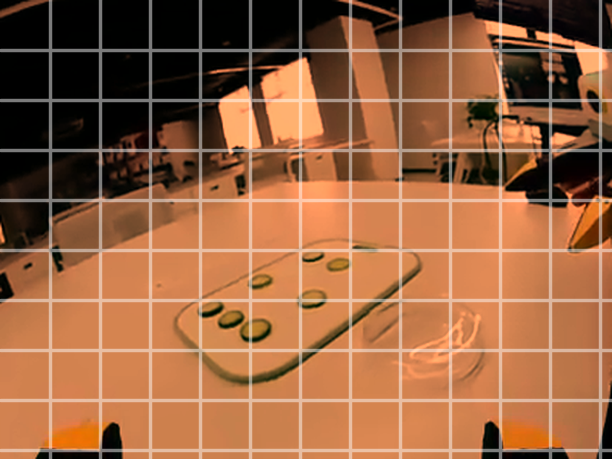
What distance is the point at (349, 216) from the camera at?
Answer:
It's roughly 67.4 centimeters from the lens.
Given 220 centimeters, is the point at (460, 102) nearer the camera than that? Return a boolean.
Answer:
False
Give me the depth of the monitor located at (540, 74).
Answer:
About 68.6 centimeters.
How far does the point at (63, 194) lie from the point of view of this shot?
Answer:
It's roughly 433.1 centimeters from the lens.
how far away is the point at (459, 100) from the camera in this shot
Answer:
The camera is 413.3 centimeters from the point at (459, 100).
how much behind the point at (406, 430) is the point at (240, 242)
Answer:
47.1 centimeters farther.
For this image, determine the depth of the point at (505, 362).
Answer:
Around 20.5 centimeters.
